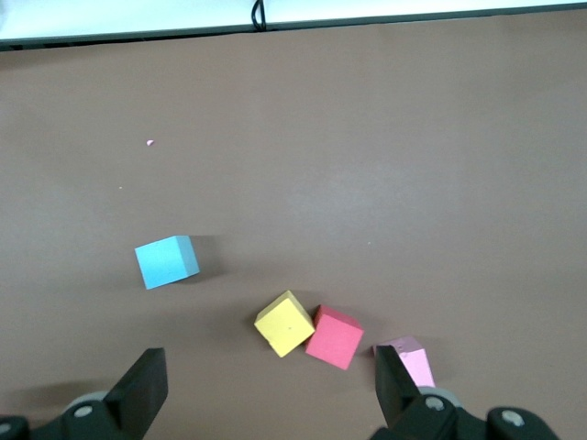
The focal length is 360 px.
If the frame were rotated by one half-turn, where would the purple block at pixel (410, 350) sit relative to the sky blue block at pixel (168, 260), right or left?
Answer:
left
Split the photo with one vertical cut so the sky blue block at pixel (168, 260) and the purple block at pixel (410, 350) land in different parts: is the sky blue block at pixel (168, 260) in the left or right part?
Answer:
left
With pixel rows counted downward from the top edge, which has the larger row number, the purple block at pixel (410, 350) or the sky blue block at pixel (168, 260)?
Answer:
the purple block
